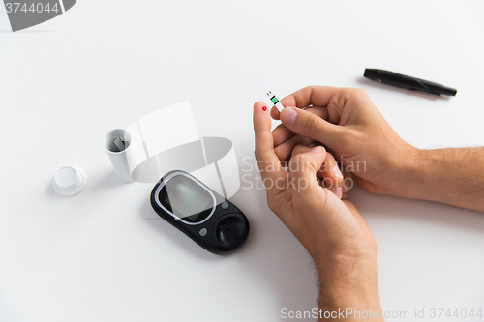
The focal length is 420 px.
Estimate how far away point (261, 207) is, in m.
0.367
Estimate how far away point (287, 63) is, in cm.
43.8
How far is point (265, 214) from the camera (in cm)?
36.3
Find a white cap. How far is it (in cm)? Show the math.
Pixel: (69, 181)
Edge pixels: (54, 189), (83, 174)
Span in the image = √((83 − 54)² + (189 − 174)²) = 33 px
Actual span ≈ 2.8 cm
Distance = focal length × actual span / span in the image = 420 × 2.8 / 33 = 35.6 cm
